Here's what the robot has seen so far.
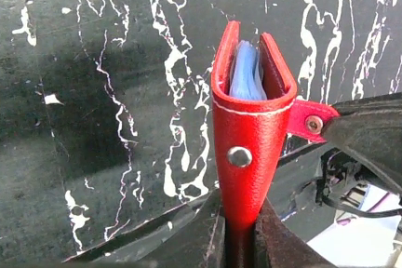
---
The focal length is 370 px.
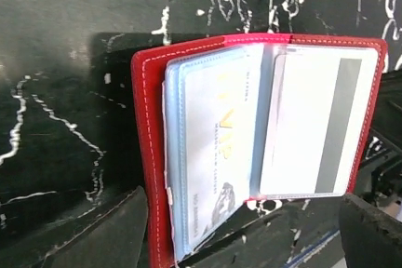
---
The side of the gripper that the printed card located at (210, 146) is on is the left.
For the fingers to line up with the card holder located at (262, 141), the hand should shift 11 mm to the right.
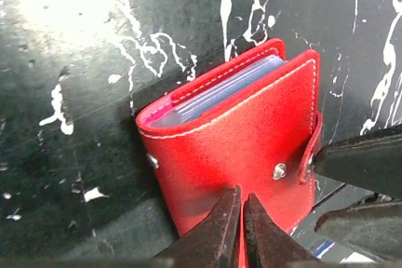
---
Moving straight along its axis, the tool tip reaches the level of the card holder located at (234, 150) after 9 mm.
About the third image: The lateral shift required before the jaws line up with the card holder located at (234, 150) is 2 mm to the left.
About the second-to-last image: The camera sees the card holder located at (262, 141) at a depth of 205 mm.
